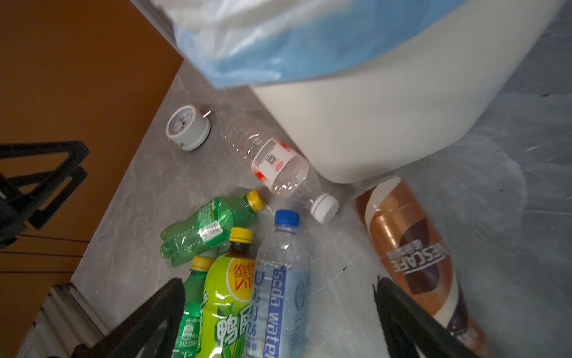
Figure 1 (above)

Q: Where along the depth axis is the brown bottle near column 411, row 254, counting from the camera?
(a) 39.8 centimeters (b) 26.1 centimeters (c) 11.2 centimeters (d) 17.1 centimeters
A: (d) 17.1 centimeters
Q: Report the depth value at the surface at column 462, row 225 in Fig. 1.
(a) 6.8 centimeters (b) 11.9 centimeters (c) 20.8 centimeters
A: (c) 20.8 centimeters
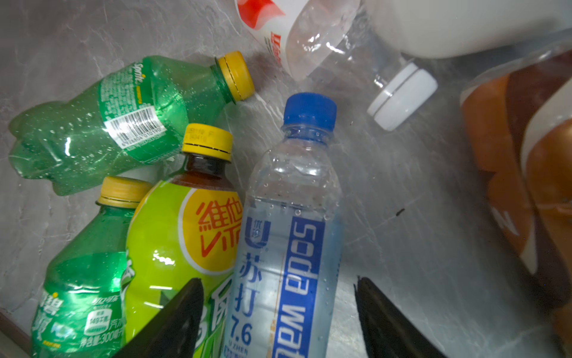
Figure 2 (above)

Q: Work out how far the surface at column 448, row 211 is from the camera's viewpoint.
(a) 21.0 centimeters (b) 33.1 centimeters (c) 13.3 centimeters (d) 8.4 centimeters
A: (c) 13.3 centimeters
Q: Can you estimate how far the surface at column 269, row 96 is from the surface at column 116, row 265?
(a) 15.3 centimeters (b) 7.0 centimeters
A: (a) 15.3 centimeters
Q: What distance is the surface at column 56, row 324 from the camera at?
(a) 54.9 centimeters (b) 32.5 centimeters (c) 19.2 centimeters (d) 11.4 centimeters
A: (d) 11.4 centimeters
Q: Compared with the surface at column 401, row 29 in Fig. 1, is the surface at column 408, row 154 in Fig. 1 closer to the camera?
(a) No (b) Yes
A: (a) No
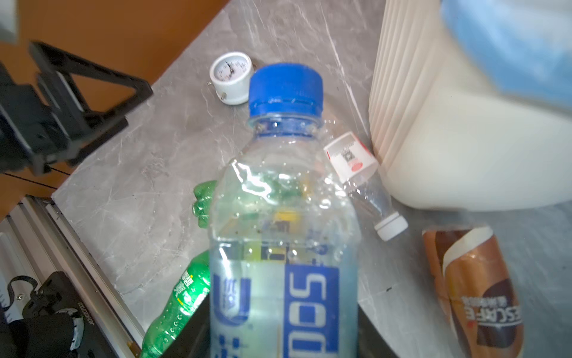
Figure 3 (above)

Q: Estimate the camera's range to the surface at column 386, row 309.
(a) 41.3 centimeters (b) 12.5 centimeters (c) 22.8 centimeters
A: (c) 22.8 centimeters
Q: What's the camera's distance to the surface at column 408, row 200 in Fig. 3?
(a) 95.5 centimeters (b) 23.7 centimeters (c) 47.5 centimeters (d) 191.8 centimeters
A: (b) 23.7 centimeters
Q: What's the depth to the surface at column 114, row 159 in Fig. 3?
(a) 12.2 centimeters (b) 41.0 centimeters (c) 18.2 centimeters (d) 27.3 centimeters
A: (b) 41.0 centimeters
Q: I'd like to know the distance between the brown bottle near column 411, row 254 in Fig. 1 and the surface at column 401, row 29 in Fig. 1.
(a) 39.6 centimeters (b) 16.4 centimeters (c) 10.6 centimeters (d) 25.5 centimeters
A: (b) 16.4 centimeters
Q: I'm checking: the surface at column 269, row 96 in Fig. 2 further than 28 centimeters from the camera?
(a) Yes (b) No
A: (b) No
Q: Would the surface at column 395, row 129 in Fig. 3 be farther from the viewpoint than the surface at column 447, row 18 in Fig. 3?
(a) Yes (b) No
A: (a) Yes
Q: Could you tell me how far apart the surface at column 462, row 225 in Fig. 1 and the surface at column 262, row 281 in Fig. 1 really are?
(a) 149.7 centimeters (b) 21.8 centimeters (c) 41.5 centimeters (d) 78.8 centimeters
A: (b) 21.8 centimeters
